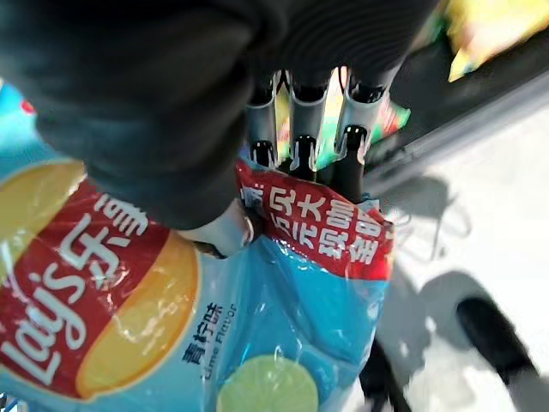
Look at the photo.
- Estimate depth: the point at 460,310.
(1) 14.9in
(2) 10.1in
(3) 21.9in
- (3) 21.9in
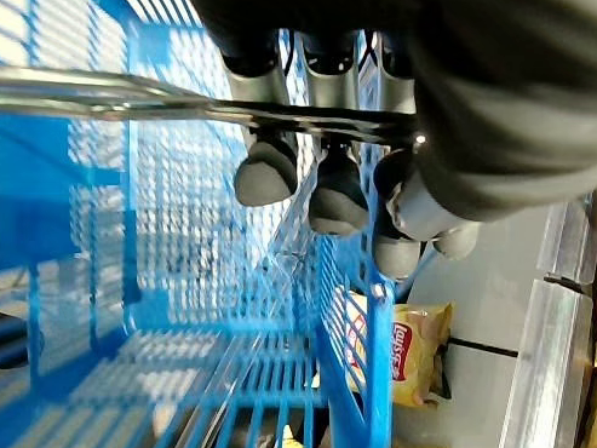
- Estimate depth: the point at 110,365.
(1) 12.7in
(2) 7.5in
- (1) 12.7in
